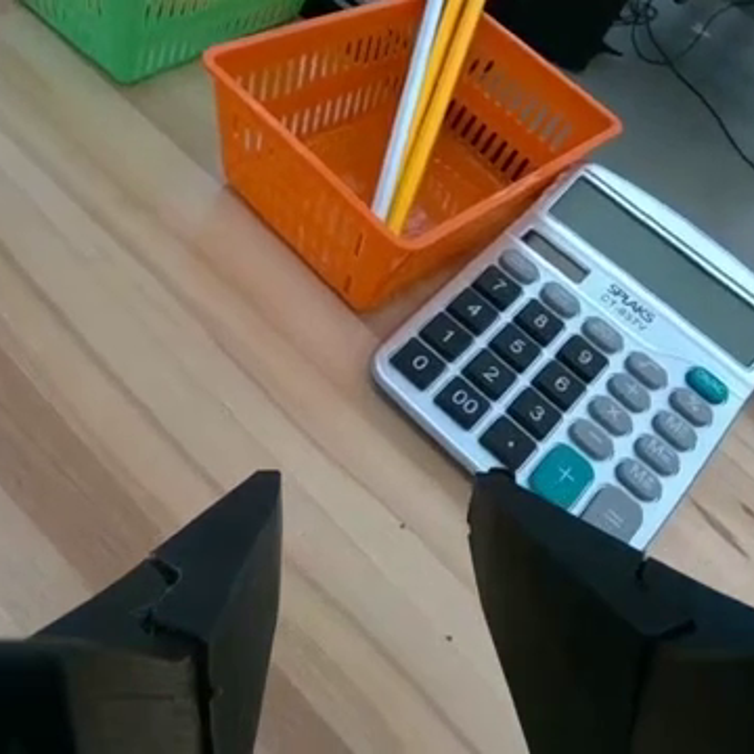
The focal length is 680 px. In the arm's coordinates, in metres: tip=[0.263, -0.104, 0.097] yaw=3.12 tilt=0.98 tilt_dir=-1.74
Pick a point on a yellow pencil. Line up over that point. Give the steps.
Yellow pencil: at (430, 126)
Spot straight below the gripper: (273, 653)
Gap right in the image: about 0.051 m
Gap up in the image: about 0.209 m
Image right, in the arm's axes = (cos(yaw), sin(yaw)) = (cos(3.12), sin(3.12)) = (-1.000, 0.022)
Image up, in the arm's axes = (-sin(yaw), cos(yaw)) = (-0.022, -1.000)
Move = gap right * image right + gap up * image up = 0.051 * (-1.000, 0.022) + 0.209 * (-0.022, -1.000) = (-0.056, -0.208) m
New position = tip + move = (0.263, -0.104) + (-0.056, -0.208) = (0.207, -0.312) m
Distance to move = sqrt((-0.056)^2 + (-0.208)^2) = 0.215 m
Lined up already (within 0.02 m)? 0.215 >= 0.02, so no
